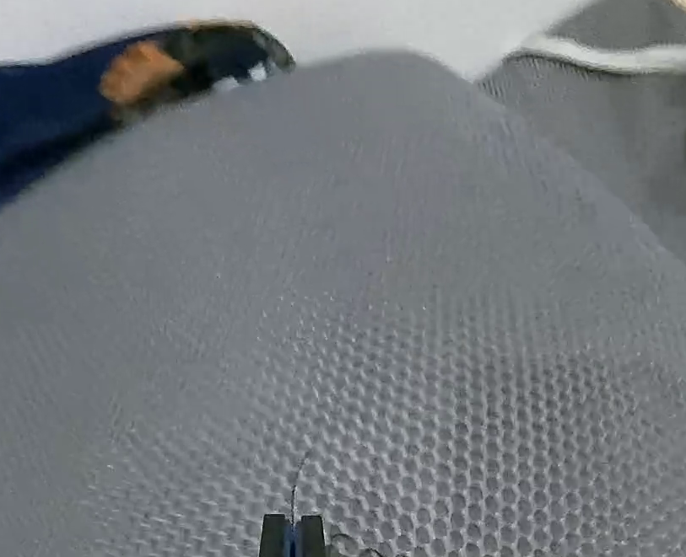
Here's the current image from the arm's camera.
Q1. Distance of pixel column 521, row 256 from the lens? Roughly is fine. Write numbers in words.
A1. Twenty centimetres

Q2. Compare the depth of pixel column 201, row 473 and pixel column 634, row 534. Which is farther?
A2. Pixel column 201, row 473

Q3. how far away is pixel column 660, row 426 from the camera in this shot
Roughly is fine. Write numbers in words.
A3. Fourteen centimetres

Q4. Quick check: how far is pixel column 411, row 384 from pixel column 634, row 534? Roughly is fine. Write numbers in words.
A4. Eight centimetres

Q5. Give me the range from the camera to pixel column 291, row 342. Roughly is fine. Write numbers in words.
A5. Eighteen centimetres

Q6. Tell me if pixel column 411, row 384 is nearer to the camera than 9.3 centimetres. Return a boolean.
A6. False

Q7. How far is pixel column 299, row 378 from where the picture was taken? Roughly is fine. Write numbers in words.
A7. Seventeen centimetres

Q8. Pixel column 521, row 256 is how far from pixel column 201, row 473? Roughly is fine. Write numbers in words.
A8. Fourteen centimetres

